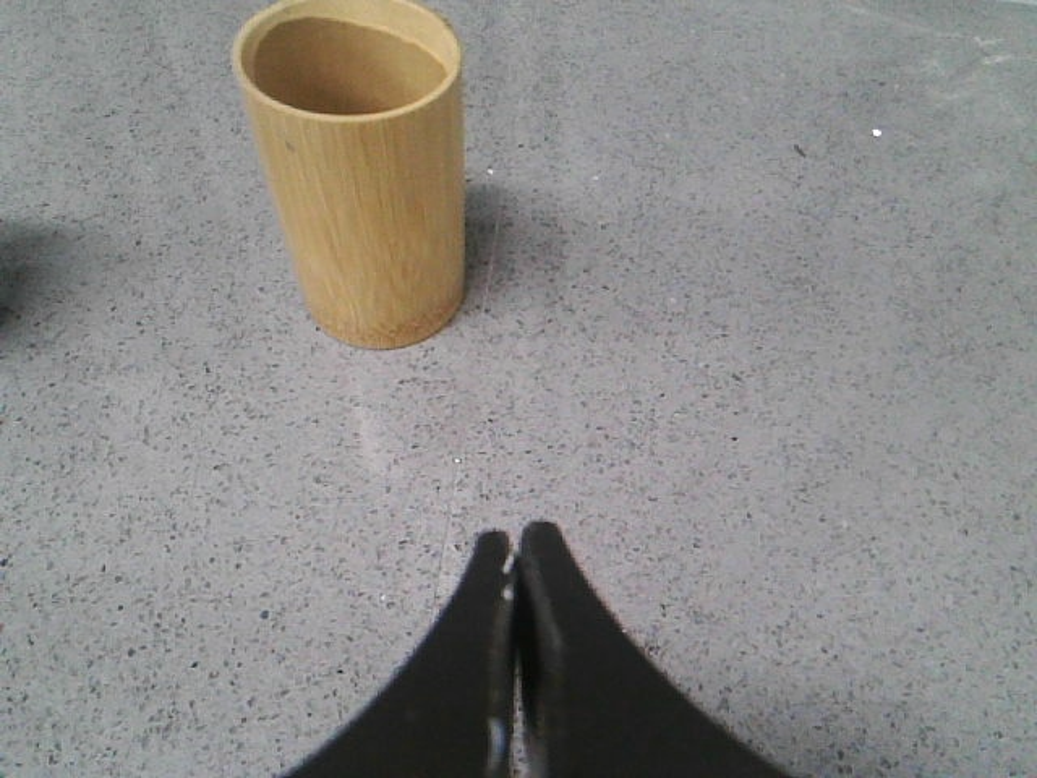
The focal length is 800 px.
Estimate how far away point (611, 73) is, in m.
0.505
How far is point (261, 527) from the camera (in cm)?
31.9
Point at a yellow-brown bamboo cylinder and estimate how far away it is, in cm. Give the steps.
Position in the image: (350, 81)
Endpoints: (266, 174), (462, 174)
Span in the image = 462 - 266 = 196 px
Physical span ≈ 7.5 cm
Distance from the camera = focal length · physical span / span in the image = 800 · 7.5 / 196 = 30.6 cm
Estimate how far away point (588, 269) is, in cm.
40.8
